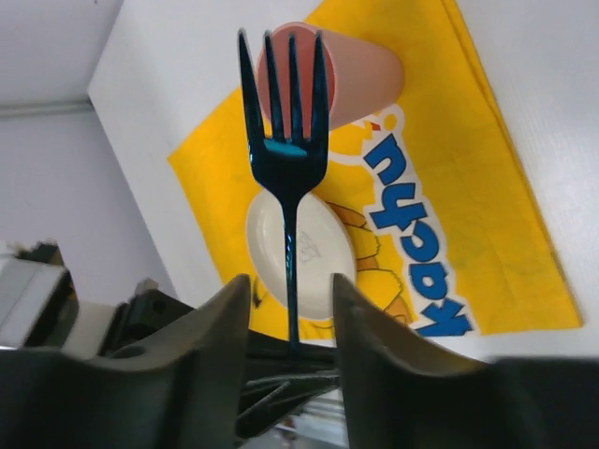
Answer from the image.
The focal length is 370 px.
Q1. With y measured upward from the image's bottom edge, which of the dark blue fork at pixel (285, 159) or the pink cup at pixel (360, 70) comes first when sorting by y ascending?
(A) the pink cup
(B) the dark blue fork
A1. (B) the dark blue fork

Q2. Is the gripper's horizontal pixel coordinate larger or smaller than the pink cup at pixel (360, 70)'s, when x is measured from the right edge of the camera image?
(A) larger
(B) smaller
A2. (A) larger

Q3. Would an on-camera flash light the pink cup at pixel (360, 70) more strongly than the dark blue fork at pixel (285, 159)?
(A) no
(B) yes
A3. (A) no

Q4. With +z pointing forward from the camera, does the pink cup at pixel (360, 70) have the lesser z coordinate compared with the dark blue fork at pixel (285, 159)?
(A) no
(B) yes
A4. (A) no

